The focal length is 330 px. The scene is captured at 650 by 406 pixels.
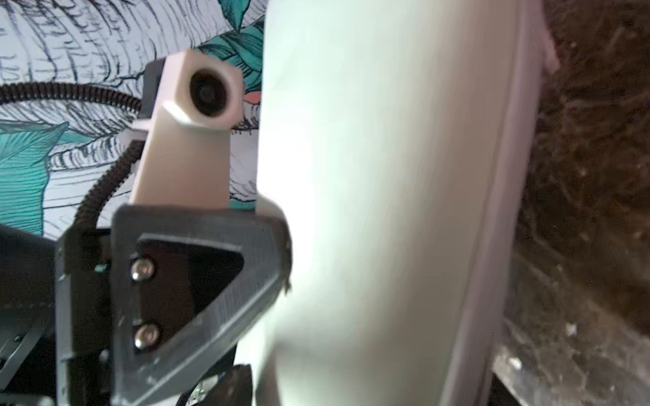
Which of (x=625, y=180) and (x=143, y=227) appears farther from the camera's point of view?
(x=143, y=227)

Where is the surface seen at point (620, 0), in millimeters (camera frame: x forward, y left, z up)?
(85, -86, 55)

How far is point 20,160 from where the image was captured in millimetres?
413

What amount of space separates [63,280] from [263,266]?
0.092m

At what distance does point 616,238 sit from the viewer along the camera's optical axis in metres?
0.094

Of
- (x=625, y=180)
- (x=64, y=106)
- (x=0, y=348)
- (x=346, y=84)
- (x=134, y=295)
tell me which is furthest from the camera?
(x=64, y=106)

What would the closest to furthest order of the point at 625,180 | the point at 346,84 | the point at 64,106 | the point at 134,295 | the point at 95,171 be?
the point at 346,84, the point at 625,180, the point at 134,295, the point at 64,106, the point at 95,171

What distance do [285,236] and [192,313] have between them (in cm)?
6.2

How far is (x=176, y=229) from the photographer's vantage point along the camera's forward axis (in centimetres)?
11.6

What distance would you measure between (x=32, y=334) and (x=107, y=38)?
0.323 m

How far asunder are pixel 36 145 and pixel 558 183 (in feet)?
1.691

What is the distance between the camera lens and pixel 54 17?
359mm

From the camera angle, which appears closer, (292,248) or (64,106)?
(292,248)

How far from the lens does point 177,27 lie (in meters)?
0.408

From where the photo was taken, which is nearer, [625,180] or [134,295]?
[625,180]

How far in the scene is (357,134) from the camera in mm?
69

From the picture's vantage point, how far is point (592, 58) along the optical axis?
0.307 feet

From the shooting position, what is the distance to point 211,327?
0.341 feet

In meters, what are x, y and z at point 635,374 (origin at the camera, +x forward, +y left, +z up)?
(0.094, -0.096, -0.049)

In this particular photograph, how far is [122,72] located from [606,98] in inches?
18.25

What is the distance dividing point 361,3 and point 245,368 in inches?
3.69

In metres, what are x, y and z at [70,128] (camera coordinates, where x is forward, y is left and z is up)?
(0.413, 0.297, 0.083)

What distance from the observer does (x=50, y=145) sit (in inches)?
16.37
